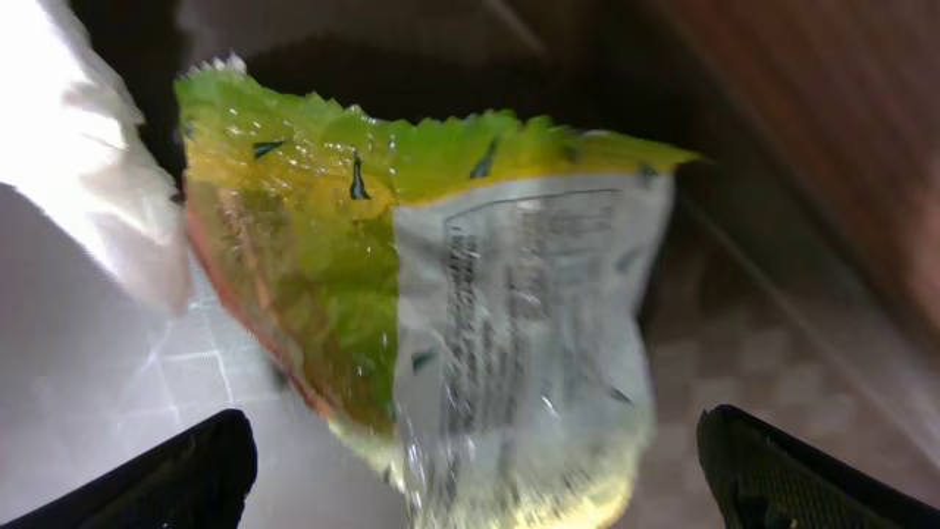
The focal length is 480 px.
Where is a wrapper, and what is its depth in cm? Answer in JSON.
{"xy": [426, 252], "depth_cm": 6.8}
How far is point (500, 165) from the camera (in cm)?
6.7
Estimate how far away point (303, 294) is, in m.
0.069
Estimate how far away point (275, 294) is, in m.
0.069
